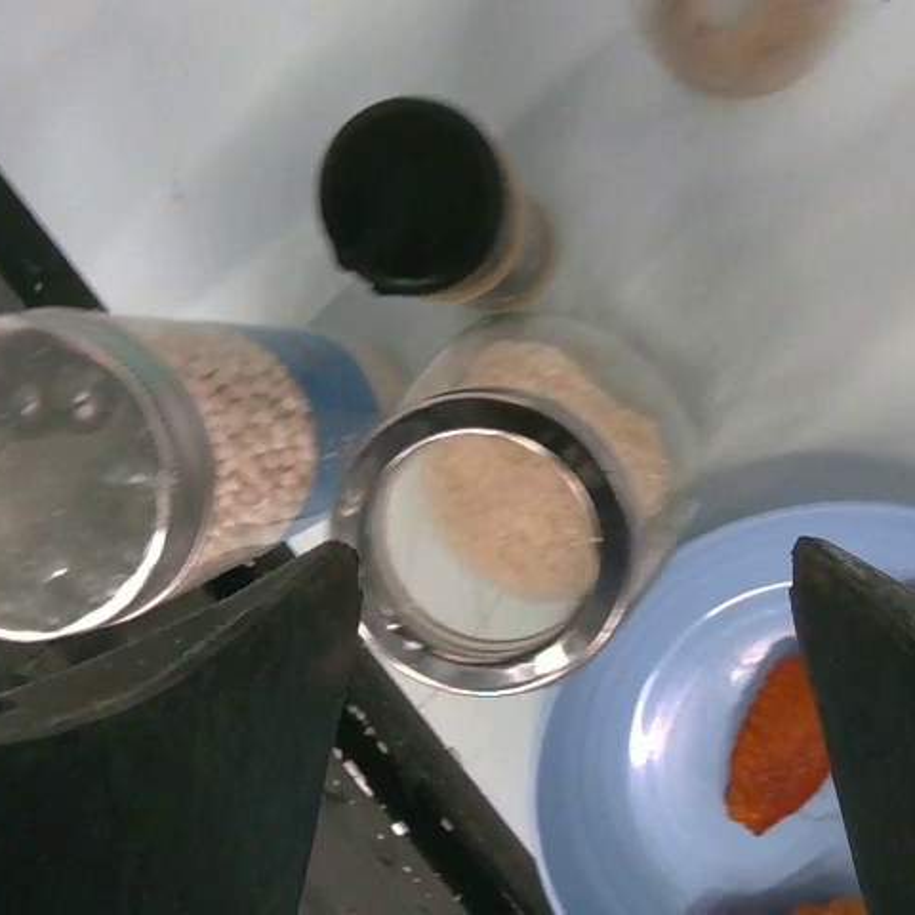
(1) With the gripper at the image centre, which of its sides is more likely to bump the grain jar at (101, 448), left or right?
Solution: left
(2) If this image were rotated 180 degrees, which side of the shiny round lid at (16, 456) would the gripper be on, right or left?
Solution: left
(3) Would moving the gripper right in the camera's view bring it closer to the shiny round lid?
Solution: no
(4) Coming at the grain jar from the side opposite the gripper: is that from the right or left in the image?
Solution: left
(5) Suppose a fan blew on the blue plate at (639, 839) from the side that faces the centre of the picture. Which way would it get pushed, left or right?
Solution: right
